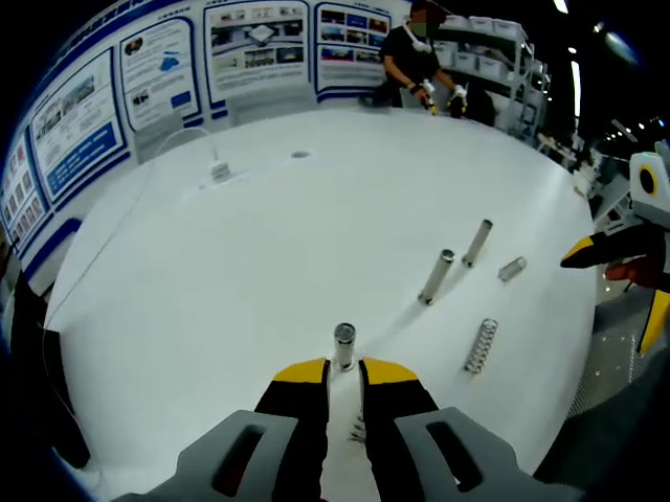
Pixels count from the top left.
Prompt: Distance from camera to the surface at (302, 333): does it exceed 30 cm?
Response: no

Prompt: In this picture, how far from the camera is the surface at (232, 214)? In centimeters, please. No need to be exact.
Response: The surface at (232, 214) has a depth from the camera of 28 cm.

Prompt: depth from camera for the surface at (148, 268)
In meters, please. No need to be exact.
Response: The surface at (148, 268) is at a depth of 0.21 m.

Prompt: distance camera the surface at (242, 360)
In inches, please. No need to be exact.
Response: Seen from the camera, the surface at (242, 360) lies at a depth of 6 in.

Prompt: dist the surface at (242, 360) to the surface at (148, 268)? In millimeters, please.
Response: distance from the surface at (242, 360) to the surface at (148, 268) is roughly 196 mm

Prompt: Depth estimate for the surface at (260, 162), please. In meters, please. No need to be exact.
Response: Measured from the camera, the surface at (260, 162) is 0.41 m away.

